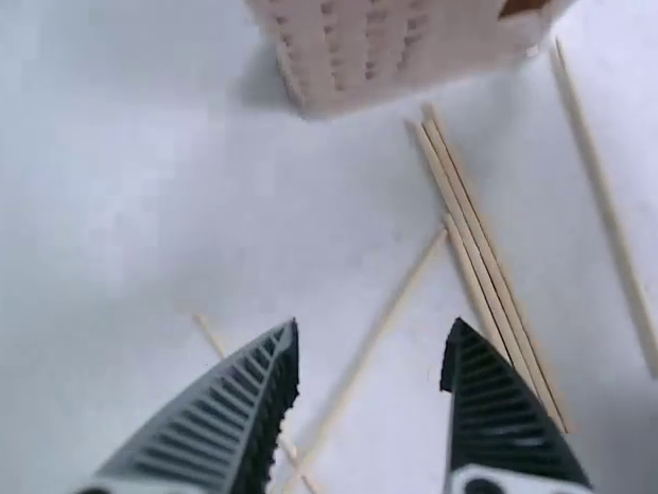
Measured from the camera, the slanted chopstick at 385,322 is 0.294m away.
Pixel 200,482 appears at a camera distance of 0.078m.
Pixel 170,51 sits 0.318m from the camera.
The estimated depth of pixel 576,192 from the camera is 0.290m.
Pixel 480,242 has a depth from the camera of 0.292m.
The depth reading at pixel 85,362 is 0.308m.
